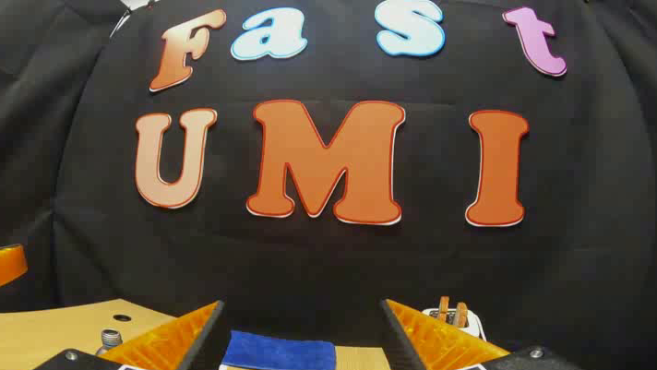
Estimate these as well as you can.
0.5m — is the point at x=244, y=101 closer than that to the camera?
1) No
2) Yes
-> 1
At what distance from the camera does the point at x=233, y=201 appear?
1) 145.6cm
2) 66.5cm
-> 2
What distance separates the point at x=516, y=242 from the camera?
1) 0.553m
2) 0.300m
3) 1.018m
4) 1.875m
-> 1
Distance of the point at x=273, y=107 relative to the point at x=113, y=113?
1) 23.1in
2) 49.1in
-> 1
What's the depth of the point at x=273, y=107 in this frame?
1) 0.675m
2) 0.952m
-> 1
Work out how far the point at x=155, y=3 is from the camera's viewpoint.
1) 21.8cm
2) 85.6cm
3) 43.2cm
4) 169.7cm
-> 2
